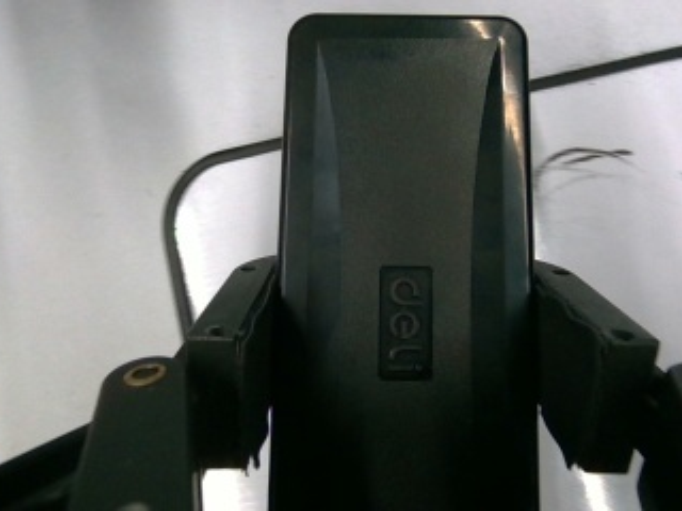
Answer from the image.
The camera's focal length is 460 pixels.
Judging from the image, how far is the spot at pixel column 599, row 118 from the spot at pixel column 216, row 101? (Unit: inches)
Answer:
4.1
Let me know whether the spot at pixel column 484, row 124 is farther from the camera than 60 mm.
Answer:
yes
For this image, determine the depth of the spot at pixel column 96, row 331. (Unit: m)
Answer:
0.121
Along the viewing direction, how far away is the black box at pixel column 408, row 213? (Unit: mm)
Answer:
80
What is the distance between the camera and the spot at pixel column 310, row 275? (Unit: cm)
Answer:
8.0
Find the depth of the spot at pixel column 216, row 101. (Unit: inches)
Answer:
5.1
